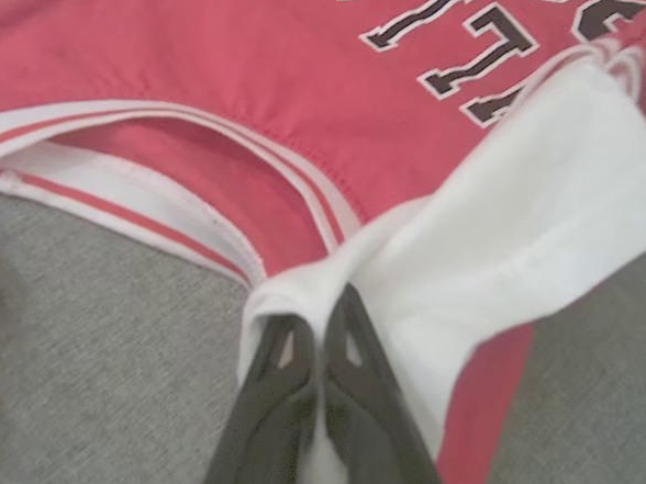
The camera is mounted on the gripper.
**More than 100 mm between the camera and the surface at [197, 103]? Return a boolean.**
true

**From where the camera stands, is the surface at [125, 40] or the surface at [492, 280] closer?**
the surface at [492, 280]

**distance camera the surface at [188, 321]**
approximately 157 mm

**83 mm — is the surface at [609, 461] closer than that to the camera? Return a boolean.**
false

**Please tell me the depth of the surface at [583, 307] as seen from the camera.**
approximately 177 mm

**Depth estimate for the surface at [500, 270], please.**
approximately 117 mm

